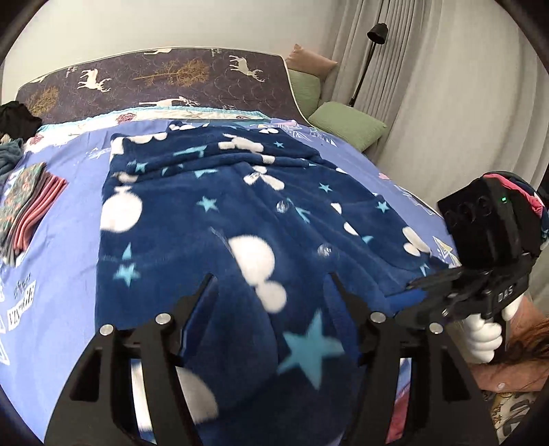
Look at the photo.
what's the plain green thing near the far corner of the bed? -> a cushion
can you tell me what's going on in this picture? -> a black robot gripper is reaching over a bed where a navy piece of clothing with stars and white spots is spread out, with a patterned headboard and cushions behind it.
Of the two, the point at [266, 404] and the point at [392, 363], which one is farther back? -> the point at [266, 404]
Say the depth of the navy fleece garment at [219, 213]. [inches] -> ~8.9 inches
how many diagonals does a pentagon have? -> a pentagon has five diagonals.
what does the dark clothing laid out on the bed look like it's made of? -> soft fleece fabric
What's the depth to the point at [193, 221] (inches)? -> ~8.0 inches
